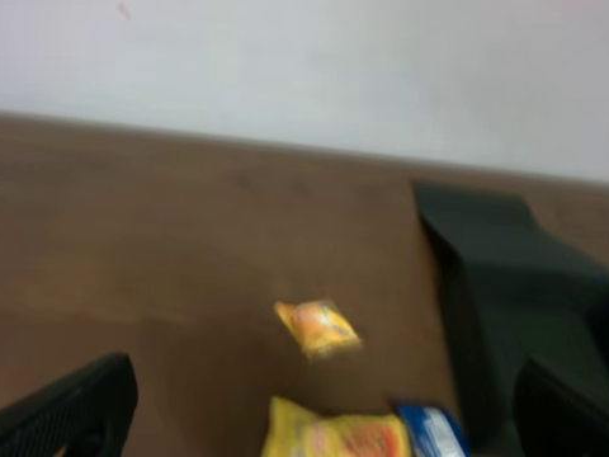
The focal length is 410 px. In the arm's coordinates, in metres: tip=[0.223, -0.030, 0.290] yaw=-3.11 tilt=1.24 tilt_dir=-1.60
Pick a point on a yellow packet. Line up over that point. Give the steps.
Yellow packet: pixel (314, 321)
Spot straight below the gripper: below the picture
Error right in the picture ≈ 0.042 m
Error up in the picture ≈ 0.180 m
Picture right, in the arm's axes = (cos(yaw), sin(yaw)) = (cos(-3.11), sin(-3.11)) = (-1.000, -0.032)
Picture up, in the arm's axes = (-sin(yaw), cos(yaw)) = (0.032, -1.000)
Move = error right × picture right + error up × picture up = 0.042 × (-1.000, -0.032) + 0.180 × (0.032, -1.000) = (-0.036, -0.181) m
Goal = tip + move = (0.223, -0.030) + (-0.036, -0.181) = (0.187, -0.211) m
Distance to move = √((-0.036)² + (-0.181)²) = 0.185 m
Lined up before the move (within 0.02 m)? 0.185 ≥ 0.02, so no
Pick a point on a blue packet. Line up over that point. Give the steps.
Blue packet: pixel (435, 433)
Spot straight below the gripper: below the picture
Error right in the picture ≈ 0.161 m
Error up in the picture ≈ 0.088 m
Picture right, in the arm's axes = (cos(yaw), sin(yaw)) = (cos(-3.11), sin(-3.11)) = (-1.000, -0.032)
Picture up, in the arm's axes = (-sin(yaw), cos(yaw)) = (0.032, -1.000)
Move = error right × picture right + error up × picture up = 0.161 × (-1.000, -0.032) + 0.088 × (0.032, -1.000) = (-0.158, -0.093) m
Goal = tip + move = (0.223, -0.030) + (-0.158, -0.093) = (0.065, -0.123) m
Distance to move = √((-0.158)² + (-0.093)²) = 0.183 m
Lined up before the move (within 0.02 m)? 0.183 ≥ 0.02, so no
